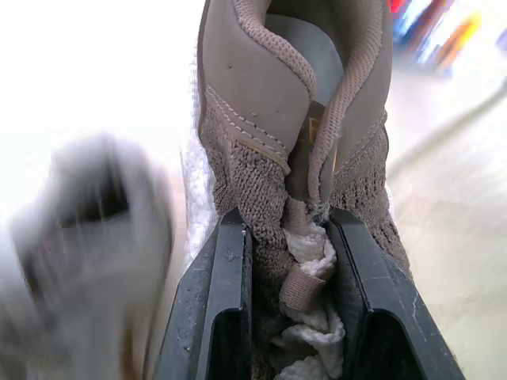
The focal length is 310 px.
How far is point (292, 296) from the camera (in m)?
0.072
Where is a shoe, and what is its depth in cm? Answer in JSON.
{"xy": [295, 73], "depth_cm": 7.2}
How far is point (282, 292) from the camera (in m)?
0.074
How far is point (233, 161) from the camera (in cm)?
8.0
